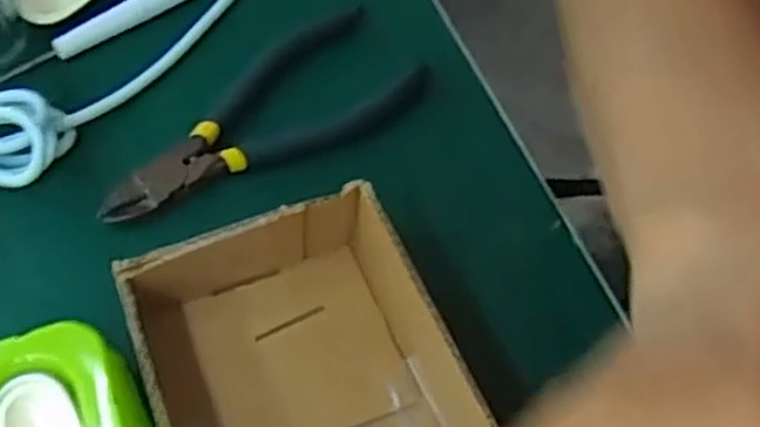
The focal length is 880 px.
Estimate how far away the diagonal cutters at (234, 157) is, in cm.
31.4
